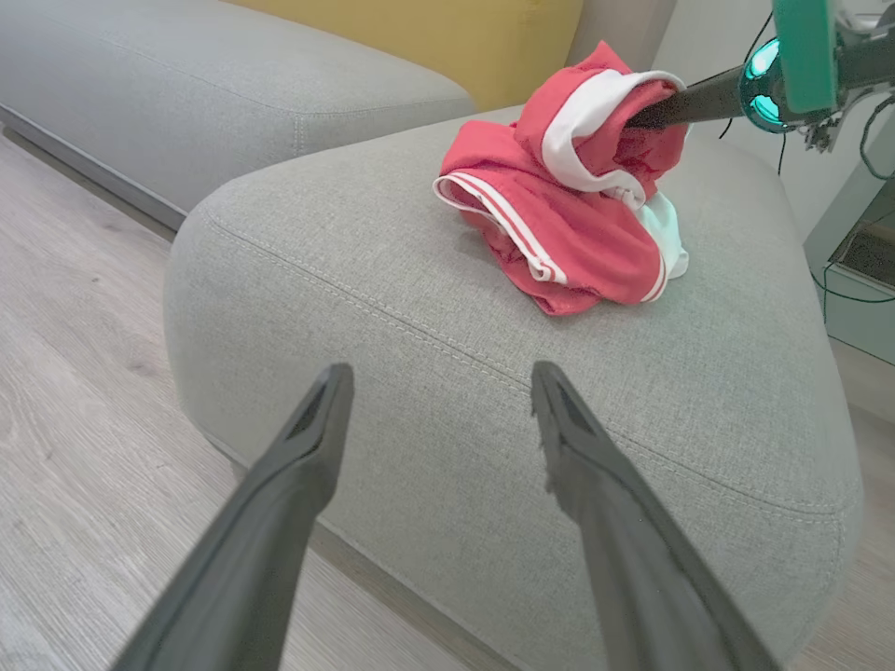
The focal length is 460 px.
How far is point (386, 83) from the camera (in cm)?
81.1
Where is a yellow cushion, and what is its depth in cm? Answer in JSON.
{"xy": [491, 43], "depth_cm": 99.0}
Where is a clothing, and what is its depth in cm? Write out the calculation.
Pixel: (545, 180)
Opposite edges: (533, 94), (654, 299)
Size in pixels = √((654 - 533)² + (299 - 94)²) = 238 px
Real size ≈ 16.0 cm
Depth = focal length × real size / size in pixels = 460 × 16.0 / 238 = 30.9 cm
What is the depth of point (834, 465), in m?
0.275
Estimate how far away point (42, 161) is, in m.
1.062
